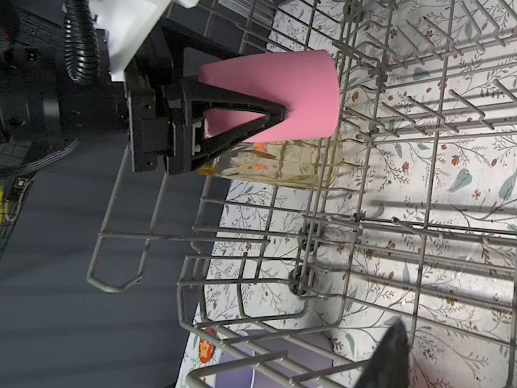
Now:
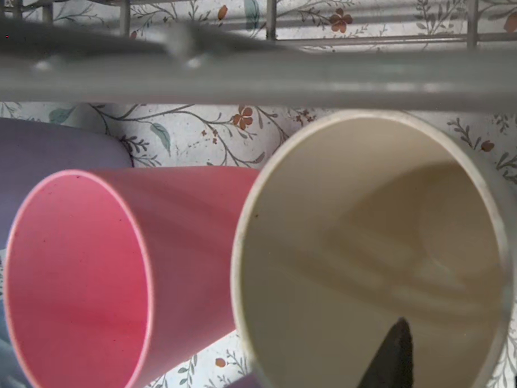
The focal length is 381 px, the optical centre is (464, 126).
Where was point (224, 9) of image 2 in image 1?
[392, 274]
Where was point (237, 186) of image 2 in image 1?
out of view
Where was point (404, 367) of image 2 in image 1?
on the gripper
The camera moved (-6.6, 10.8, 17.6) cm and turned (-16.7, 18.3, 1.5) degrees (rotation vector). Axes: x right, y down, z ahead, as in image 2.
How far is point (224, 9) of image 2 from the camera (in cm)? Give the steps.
In image 1: (392, 274)
Lens distortion: small, but non-square pixels can throw off triangulation
Estimated depth ≈ 24.8 cm
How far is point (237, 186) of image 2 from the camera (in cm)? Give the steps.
In image 1: out of view, so can't triangulate
Estimated depth ≈ 17.2 cm
